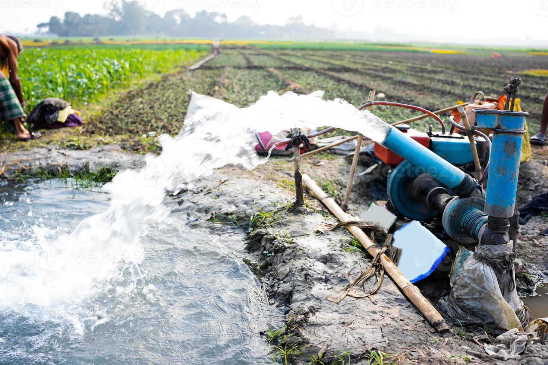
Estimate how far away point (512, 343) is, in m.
1.949
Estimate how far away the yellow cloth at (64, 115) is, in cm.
644.1
